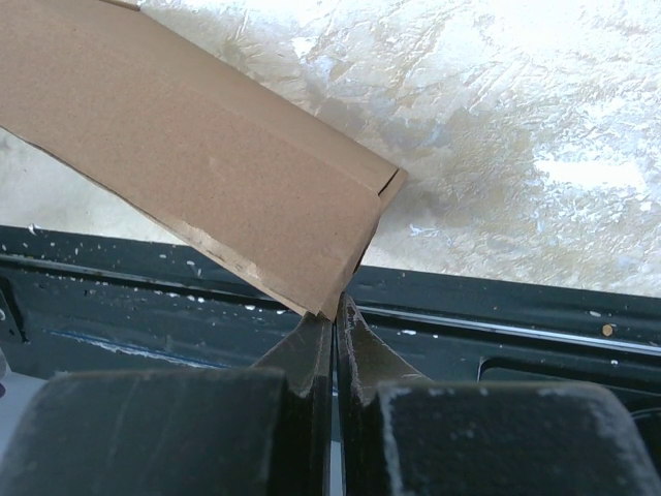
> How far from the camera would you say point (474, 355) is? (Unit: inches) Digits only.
9.9
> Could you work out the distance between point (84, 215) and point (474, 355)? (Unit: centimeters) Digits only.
30.0
